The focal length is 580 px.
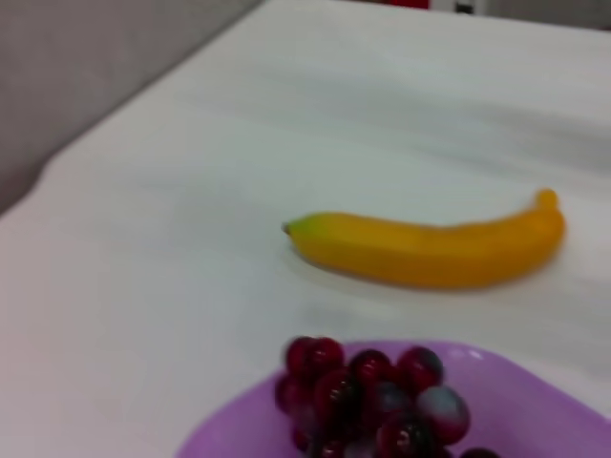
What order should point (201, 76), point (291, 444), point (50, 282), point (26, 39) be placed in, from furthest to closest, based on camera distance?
1. point (201, 76)
2. point (26, 39)
3. point (50, 282)
4. point (291, 444)

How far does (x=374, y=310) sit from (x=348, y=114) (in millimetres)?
249

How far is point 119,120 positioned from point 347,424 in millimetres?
447

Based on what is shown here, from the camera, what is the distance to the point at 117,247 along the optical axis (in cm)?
46.9

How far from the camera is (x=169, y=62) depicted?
67.6 centimetres

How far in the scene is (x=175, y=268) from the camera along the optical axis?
446mm

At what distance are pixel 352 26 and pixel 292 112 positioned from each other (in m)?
0.195

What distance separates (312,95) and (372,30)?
0.157 m

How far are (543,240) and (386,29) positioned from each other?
0.399 m

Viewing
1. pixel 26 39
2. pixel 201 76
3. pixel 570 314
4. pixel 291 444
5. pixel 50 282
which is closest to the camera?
pixel 291 444

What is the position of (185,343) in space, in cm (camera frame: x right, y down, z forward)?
(-7.6, 7.6, 39.2)

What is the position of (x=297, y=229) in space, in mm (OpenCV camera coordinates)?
(-1, -2, 427)

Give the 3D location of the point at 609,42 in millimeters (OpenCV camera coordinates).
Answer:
(330, -202, 624)

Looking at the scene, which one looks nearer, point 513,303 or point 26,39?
point 513,303

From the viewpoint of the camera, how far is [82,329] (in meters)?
0.411

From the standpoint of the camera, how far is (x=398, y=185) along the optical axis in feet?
1.611

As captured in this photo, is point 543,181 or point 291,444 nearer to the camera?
point 291,444

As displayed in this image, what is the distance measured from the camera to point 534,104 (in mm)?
555

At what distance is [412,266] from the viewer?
1.305 ft

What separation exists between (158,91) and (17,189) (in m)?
0.186

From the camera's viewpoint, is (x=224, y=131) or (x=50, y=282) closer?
(x=50, y=282)

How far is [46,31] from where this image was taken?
0.530m

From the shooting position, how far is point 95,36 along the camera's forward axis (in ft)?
1.899
